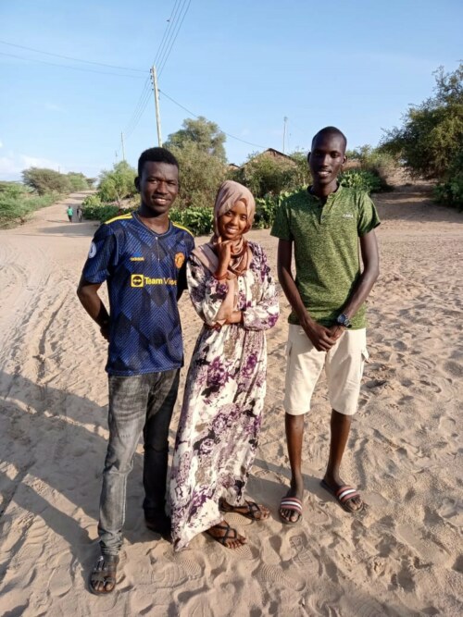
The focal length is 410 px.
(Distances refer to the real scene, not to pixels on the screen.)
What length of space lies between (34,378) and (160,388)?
134 inches

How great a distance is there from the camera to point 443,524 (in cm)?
238

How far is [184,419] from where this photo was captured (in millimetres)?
2102

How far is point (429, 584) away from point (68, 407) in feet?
11.0

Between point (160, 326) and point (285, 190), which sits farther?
point (285, 190)

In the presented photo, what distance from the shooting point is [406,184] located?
2350 cm

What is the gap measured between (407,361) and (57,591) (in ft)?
12.2

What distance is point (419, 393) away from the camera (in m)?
3.80

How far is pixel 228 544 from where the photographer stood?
2283 millimetres

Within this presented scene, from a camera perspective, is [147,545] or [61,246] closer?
[147,545]

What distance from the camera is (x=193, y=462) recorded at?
2160 mm

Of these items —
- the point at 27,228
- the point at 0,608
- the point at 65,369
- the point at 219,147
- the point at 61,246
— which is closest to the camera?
the point at 0,608

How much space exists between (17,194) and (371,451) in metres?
39.4

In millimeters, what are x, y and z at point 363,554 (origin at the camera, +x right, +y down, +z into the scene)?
(711, 1327, 2232)

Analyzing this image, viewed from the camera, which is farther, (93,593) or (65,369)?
(65,369)

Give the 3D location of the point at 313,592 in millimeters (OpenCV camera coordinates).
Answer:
(404, 1401, 2041)

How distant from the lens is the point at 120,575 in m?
2.16

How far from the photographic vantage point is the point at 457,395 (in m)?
3.70

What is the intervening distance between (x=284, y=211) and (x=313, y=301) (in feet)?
1.73

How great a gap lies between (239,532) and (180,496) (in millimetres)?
534

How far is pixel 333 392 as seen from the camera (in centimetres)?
247

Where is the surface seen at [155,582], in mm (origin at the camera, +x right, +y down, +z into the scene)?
(-389, 1397, 2111)

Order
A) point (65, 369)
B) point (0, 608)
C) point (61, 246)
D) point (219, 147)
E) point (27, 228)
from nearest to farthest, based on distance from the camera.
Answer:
point (0, 608) < point (65, 369) < point (61, 246) < point (27, 228) < point (219, 147)
